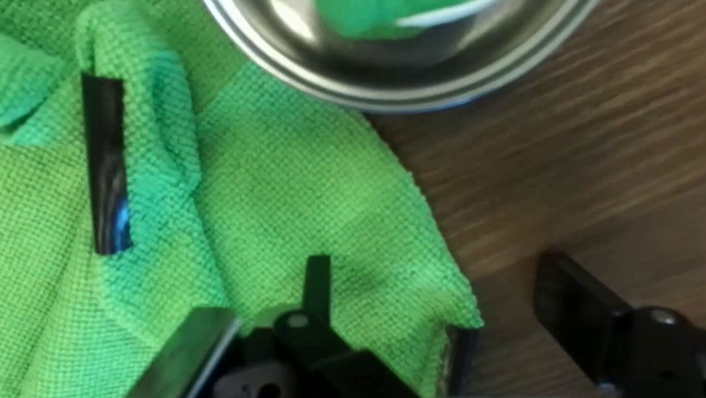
the black strip near <460, 358> depth value (inches):
6.7
the black strip near <460, 358>–the towel near <306, 172> distance (inches):
3.1
the point at <118, 308> z distance from camera (inches):
6.0
camera proximity the point at <25, 93> vs the point at <23, 246>:
point at <25, 93>
line length the point at <5, 223> to the point at <172, 49> (inches):
3.2
